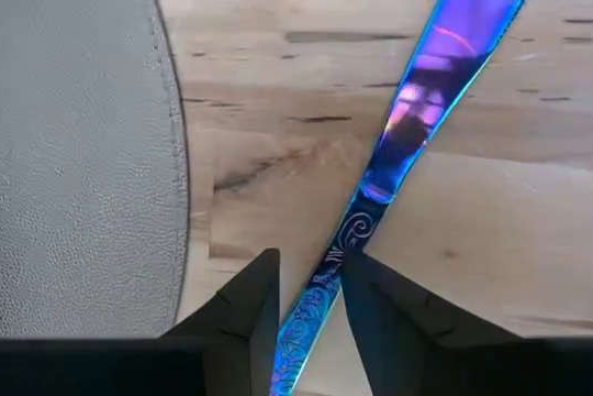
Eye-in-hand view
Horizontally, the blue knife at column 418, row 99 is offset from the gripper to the right.
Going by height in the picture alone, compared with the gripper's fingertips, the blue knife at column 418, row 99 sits higher.
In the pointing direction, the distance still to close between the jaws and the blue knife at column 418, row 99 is 0.01 m.
